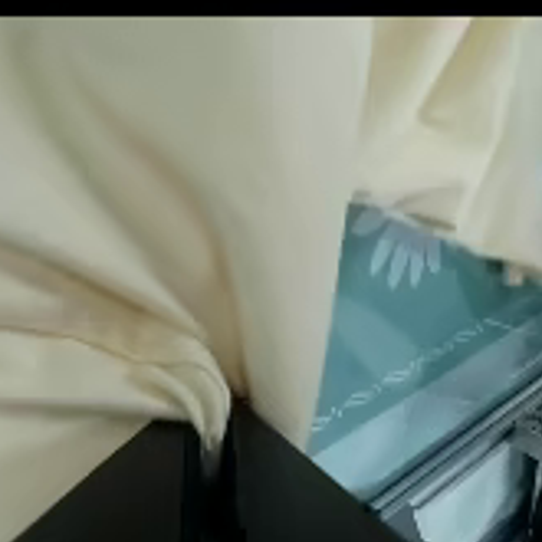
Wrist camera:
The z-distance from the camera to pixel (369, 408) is 426 millimeters.
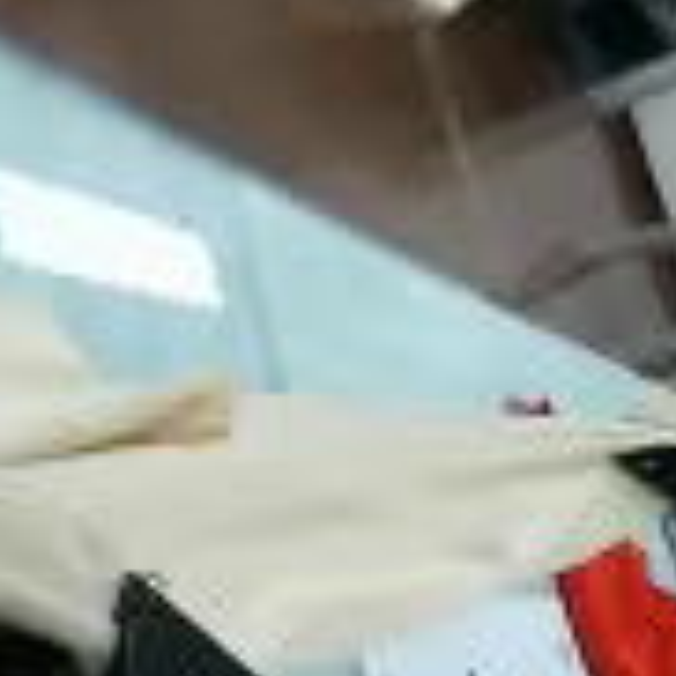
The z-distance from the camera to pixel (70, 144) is 915 millimeters.
